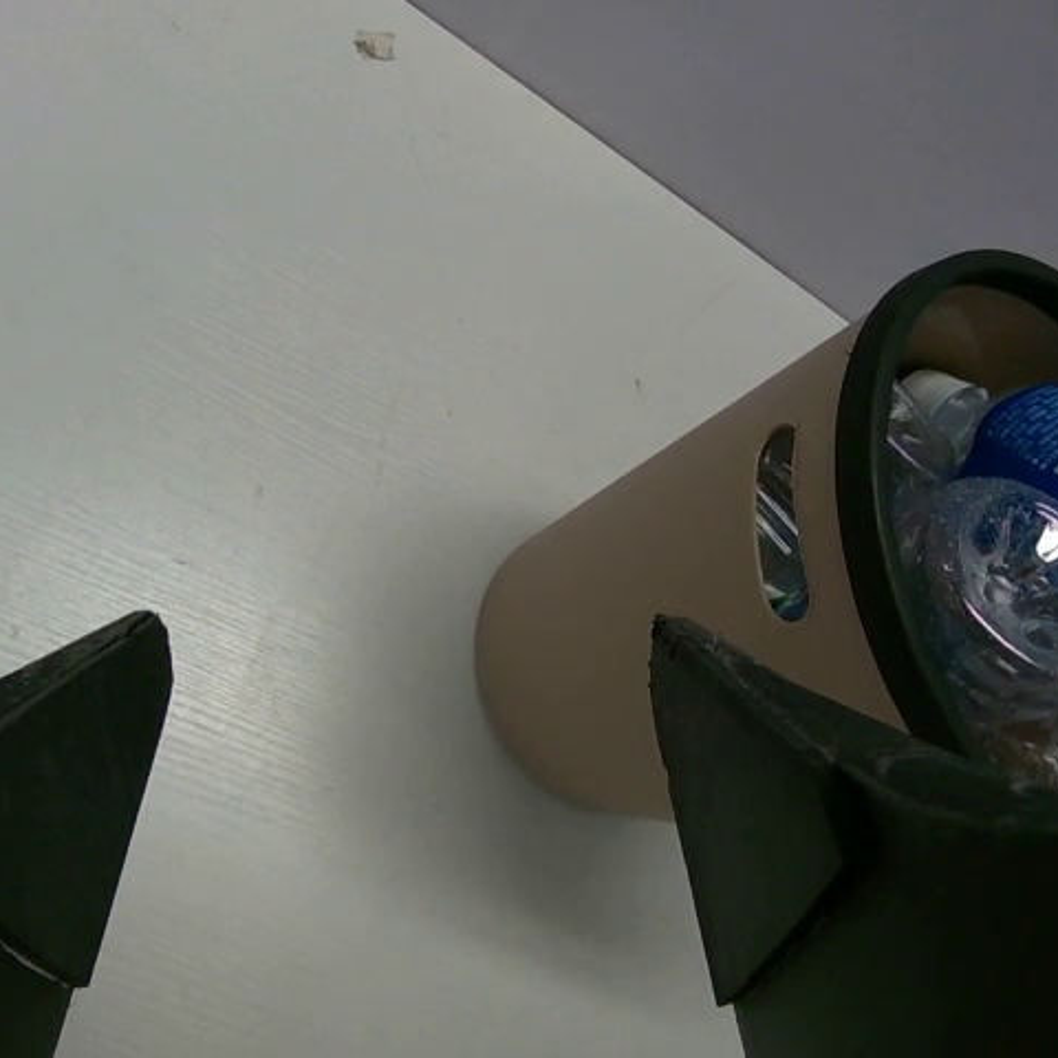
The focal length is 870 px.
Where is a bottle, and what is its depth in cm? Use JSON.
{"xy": [1030, 607], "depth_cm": 24.1}
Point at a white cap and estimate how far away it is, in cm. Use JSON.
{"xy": [931, 386], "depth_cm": 30.0}
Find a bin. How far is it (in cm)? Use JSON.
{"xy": [662, 541], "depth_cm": 31.2}
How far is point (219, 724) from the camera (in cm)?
38.0
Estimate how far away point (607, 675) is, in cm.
34.3
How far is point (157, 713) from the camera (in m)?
0.14
